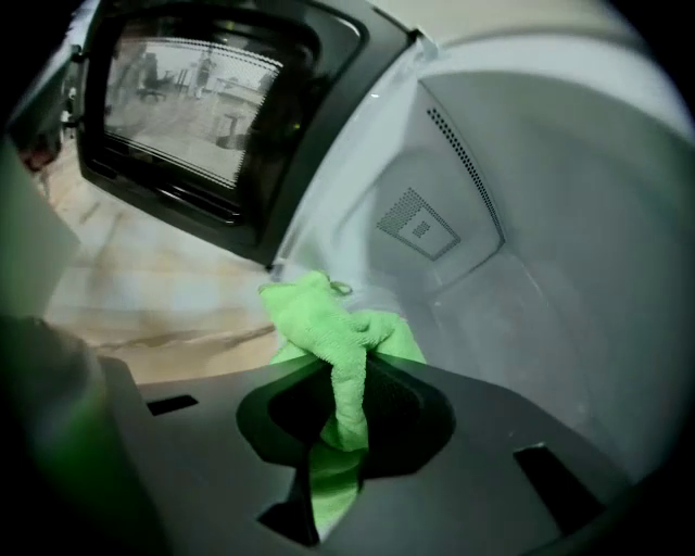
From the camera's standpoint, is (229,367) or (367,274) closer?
(229,367)

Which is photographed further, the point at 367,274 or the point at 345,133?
the point at 367,274

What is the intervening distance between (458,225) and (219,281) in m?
0.280

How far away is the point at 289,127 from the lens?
78 mm

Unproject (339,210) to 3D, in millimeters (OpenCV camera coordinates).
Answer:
(-7, -48, 117)

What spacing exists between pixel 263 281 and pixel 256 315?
38mm

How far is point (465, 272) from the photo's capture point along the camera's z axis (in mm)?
227

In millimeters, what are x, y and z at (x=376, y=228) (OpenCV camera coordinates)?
(29, -48, 167)

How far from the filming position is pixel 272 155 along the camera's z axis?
3.56 inches

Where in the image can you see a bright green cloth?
(331, 337)

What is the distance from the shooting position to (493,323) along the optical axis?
0.635 feet

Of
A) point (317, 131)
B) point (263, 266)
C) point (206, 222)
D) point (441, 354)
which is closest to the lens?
point (317, 131)

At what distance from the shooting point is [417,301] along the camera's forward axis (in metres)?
0.249

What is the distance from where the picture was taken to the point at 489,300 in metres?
0.203

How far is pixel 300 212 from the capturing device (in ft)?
0.395

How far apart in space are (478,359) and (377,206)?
10.49 inches

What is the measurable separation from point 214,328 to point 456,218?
280 mm

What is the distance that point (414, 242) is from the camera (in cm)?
19.4
